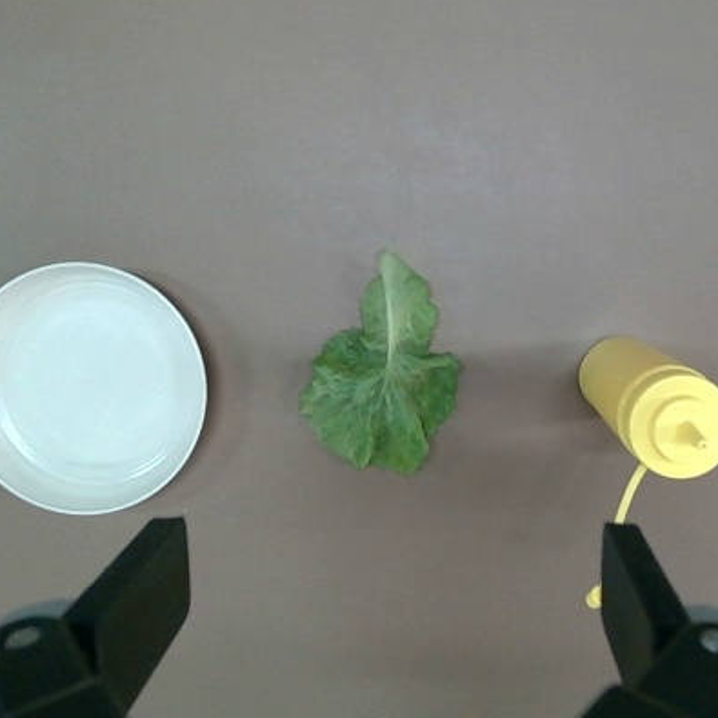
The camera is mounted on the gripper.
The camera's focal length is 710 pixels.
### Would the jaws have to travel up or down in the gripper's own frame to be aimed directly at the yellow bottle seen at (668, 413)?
It's down in the gripper's frame.

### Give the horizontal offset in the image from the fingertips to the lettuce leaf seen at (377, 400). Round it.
Should be 4 cm to the left.

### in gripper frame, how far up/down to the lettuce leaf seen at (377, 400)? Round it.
The gripper should go 8 cm down.

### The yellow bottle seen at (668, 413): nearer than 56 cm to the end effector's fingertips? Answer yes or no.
yes

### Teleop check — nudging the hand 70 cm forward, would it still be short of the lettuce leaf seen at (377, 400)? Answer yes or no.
no

